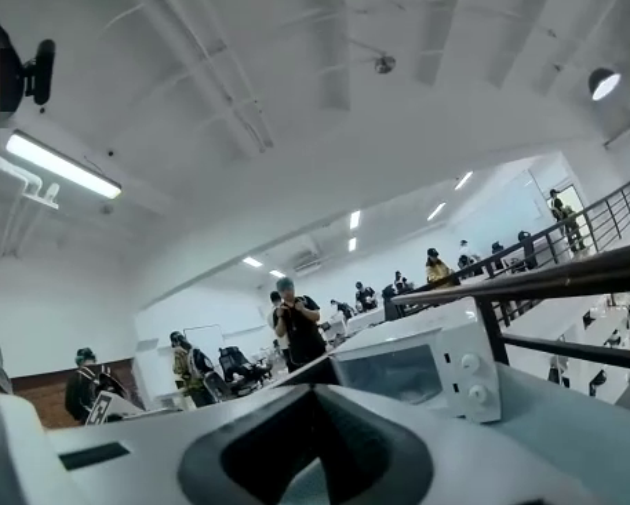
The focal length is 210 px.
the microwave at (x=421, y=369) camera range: 562 millimeters.
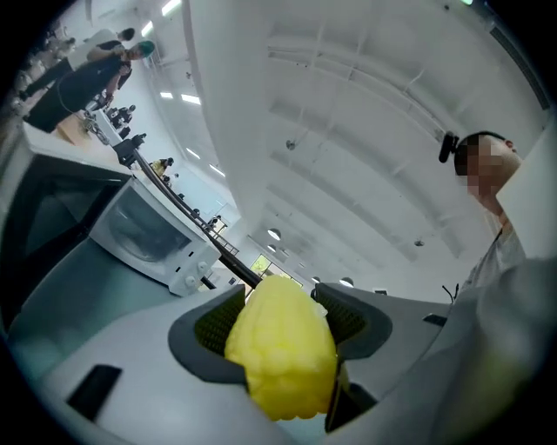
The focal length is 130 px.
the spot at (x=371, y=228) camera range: 3281 millimeters.
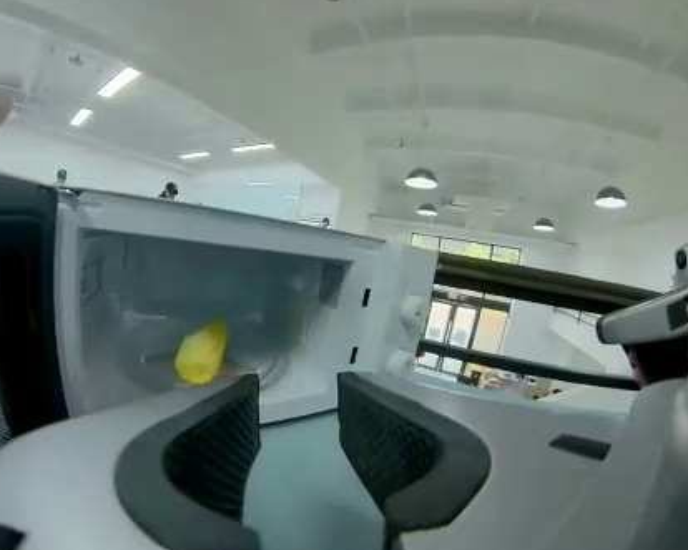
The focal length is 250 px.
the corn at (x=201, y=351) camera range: 254 millimeters.
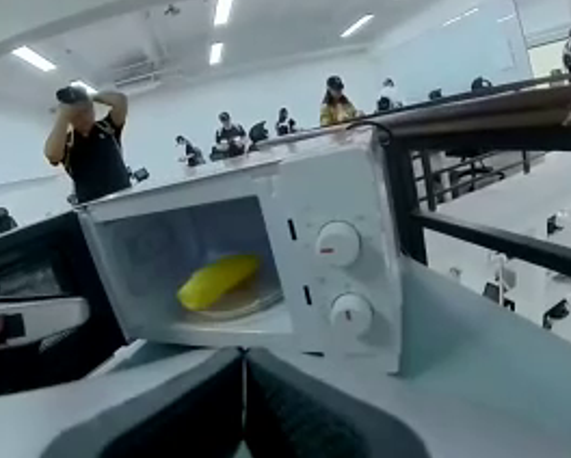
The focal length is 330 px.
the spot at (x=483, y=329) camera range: 367 millimeters.
